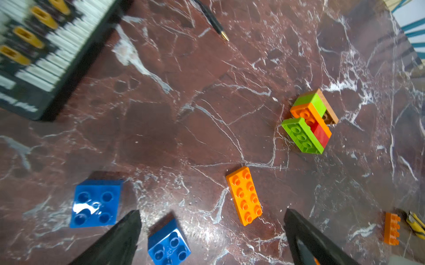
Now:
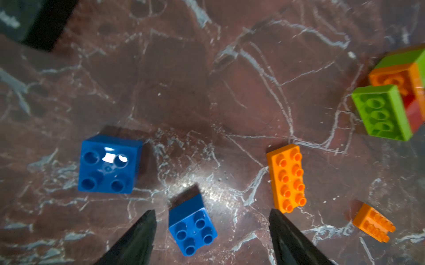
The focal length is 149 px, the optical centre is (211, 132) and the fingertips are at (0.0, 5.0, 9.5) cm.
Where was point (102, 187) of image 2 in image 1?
[91, 221]
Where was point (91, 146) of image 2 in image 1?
[82, 188]
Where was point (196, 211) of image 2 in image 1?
[171, 232]
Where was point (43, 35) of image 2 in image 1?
[51, 112]
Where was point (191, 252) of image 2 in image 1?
out of view
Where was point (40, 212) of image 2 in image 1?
[28, 257]
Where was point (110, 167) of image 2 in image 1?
[98, 204]
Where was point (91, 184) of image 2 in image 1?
[82, 219]
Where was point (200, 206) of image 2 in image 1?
[174, 227]
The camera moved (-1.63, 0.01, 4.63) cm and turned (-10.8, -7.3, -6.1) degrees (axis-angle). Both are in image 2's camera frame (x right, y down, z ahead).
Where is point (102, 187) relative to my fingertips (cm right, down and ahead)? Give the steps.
Match in image 1: (91, 221)
Lens distortion: small
Without the rotation = (91, 221) rotated by (10.8, 7.3, 6.1) degrees = (121, 171)
Shift in x = 121 − 102 = 19 px
Pixels from centre = 121 − 211 = -90 px
Depth = (focal length × move right − pixels from centre × move ahead) ÷ shift = (149 × (-1.63) − (-90) × 4.63) ÷ 19 = (-242.87 − (-416.7)) ÷ 19 = 173.83 ÷ 19 = 9.1 cm
Right of the camera ≈ -6.8 cm
Down from the camera ≈ 3.2 cm
Offset = (right, down, depth) − fingertips = (-6.8, 3.2, 9.1) − (0.0, 5.0, 9.5) = (-6.8, -1.8, -0.4) cm
Is that point where the fingertips would close? no
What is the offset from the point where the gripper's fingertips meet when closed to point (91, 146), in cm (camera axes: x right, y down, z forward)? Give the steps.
Match in image 1: (82, 188)
Lens distortion: small
Without the rotation = (82, 188) rotated by (10.8, 7.3, 6.1) degrees = (113, 143)
Shift in x = 113 − 91 = 22 px
Pixels from centre = 113 − 211 = -98 px
Depth = (focal length × move right − pixels from centre × move ahead) ÷ shift = (149 × (-1.63) − (-98) × 4.63) ÷ 22 = (-242.87 − (-453.74)) ÷ 22 = 210.87 ÷ 22 = 9.6 cm
Right of the camera = (x − centre x) × depth ÷ focal length = (91 − 211) × 9.6 ÷ 149 = -7.7 cm
Down from the camera = (y − centre y) × depth ÷ focal length = (146 − 132) × 9.6 ÷ 149 = 0.9 cm
Offset = (right, down, depth) − fingertips = (-7.7, 0.9, 9.6) − (0.0, 5.0, 9.5) = (-7.7, -4.1, 0.1) cm
Is that point where the fingertips would close? no
